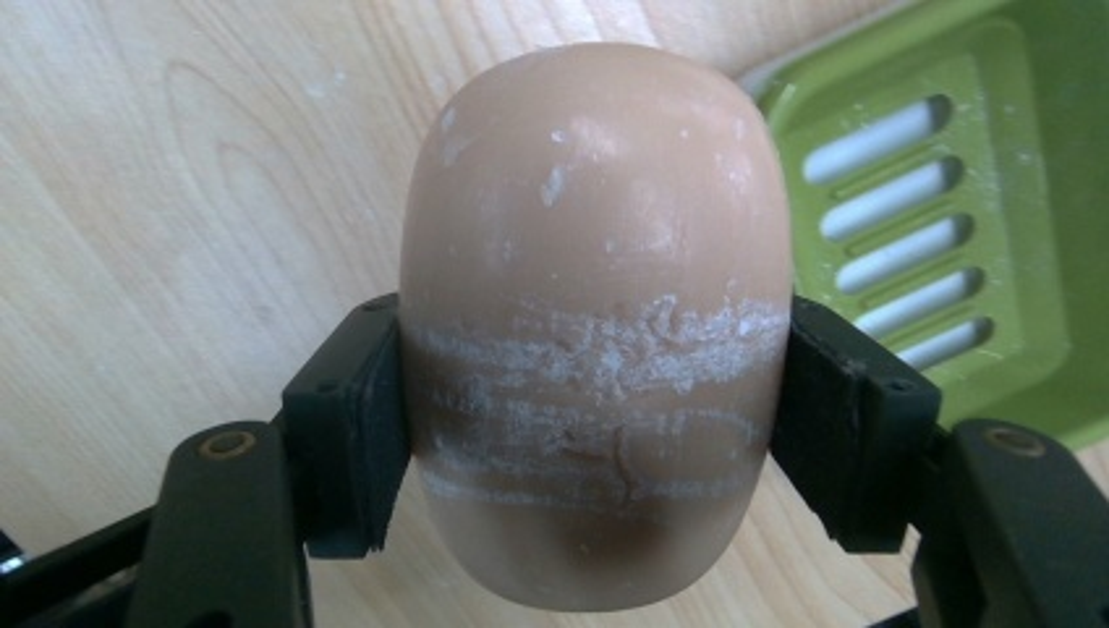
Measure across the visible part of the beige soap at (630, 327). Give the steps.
Actual span ≈ 5.6 cm
Endpoints: (401, 327), (785, 327)
Apparent span = 785 - 401 = 384 px
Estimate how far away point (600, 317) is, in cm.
7.2
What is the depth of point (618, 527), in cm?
8.2
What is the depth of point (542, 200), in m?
0.071
